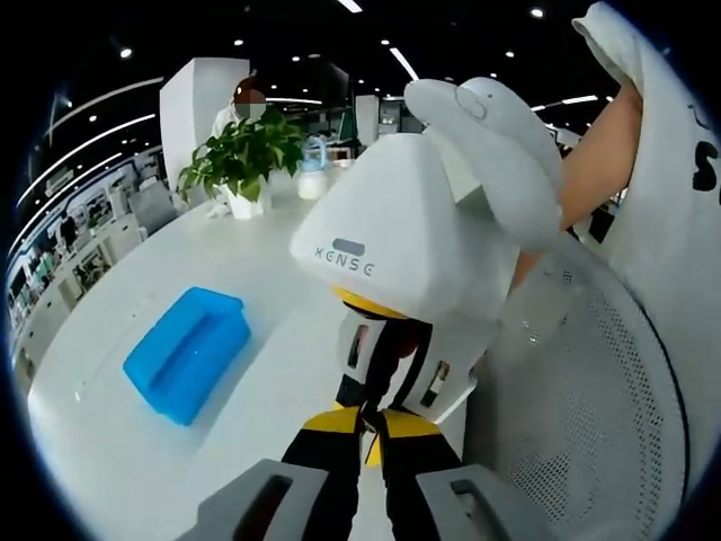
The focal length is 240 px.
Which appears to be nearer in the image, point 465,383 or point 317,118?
point 465,383

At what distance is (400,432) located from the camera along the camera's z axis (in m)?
0.084

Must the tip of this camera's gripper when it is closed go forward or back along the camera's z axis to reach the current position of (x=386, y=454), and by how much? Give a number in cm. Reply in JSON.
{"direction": "back", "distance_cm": 4.5}

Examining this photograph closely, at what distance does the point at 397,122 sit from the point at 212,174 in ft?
21.499

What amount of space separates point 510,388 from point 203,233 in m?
0.810

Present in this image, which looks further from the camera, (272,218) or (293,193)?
(293,193)

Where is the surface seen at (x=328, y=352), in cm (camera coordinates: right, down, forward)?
(-5.3, 6.9, 26.5)

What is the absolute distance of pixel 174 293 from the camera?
350 mm

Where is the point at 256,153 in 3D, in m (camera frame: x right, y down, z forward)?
(-0.307, -0.362, 0.487)

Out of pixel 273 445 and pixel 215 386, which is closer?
pixel 273 445

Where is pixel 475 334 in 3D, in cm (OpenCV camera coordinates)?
(4.6, 1.9, 9.9)

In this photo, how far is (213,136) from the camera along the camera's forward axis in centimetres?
43.2

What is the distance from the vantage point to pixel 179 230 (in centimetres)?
63.1

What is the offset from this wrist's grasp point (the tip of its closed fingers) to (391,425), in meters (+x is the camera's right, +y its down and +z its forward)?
(0.004, -0.002, -0.026)

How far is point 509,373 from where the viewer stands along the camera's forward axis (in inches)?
9.04

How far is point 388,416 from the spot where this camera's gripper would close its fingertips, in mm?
18

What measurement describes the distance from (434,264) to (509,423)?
0.749 feet

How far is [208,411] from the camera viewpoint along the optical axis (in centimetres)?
19.0

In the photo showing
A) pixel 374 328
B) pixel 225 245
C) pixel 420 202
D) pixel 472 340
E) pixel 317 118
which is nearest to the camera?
pixel 420 202

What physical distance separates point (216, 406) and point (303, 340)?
0.443 feet

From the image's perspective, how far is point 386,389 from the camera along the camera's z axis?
5.58 inches

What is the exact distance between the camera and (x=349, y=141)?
1.706m

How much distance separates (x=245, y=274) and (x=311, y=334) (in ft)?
0.693

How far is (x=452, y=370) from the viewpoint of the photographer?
0.346ft

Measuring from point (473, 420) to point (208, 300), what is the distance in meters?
0.366

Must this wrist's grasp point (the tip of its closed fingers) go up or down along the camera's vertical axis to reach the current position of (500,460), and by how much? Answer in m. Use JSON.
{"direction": "down", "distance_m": 0.097}

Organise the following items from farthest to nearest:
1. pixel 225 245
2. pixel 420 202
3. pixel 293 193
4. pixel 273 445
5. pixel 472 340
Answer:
pixel 293 193
pixel 225 245
pixel 273 445
pixel 472 340
pixel 420 202
